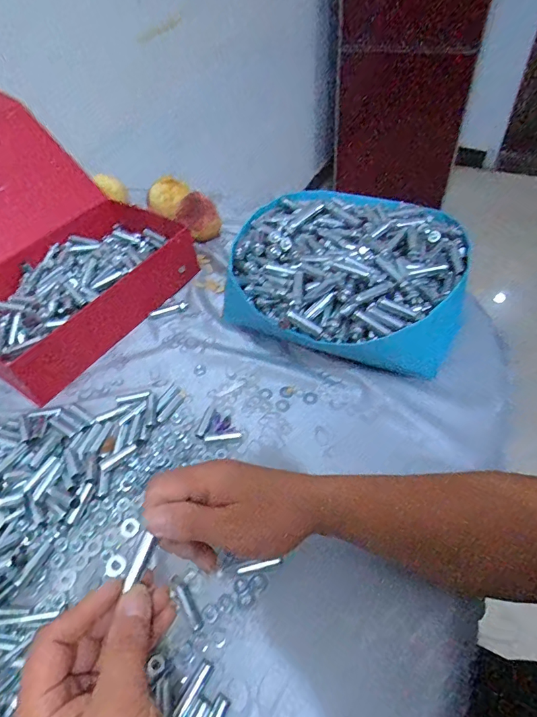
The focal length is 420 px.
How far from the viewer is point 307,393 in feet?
1.619

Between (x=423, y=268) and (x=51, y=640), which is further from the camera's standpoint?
(x=423, y=268)

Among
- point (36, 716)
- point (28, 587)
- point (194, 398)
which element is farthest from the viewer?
point (194, 398)

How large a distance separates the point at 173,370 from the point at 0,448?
0.200 metres

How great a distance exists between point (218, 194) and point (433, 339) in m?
0.489

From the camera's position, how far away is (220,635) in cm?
34.4

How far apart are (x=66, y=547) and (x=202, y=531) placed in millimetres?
195

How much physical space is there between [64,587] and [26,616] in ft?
0.109

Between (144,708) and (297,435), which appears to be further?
(297,435)

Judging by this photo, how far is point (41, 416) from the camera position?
485mm

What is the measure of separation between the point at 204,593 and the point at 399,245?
43.6 cm

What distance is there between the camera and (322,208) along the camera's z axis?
554 mm

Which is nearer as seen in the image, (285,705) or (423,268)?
(285,705)

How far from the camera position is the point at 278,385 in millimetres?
505

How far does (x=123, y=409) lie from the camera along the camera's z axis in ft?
1.594

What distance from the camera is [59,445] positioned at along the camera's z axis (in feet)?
1.521

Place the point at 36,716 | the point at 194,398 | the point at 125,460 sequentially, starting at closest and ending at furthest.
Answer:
the point at 36,716
the point at 125,460
the point at 194,398

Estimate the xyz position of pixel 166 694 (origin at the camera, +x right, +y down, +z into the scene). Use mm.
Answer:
(-76, 250, 316)

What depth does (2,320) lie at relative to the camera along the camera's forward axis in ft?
1.839

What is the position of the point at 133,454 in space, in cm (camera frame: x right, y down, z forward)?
(-14.2, 10.1, 44.6)

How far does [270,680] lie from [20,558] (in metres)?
0.244

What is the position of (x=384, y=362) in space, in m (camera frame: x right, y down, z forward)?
(0.135, 0.005, 0.493)

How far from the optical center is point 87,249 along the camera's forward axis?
2.000 feet
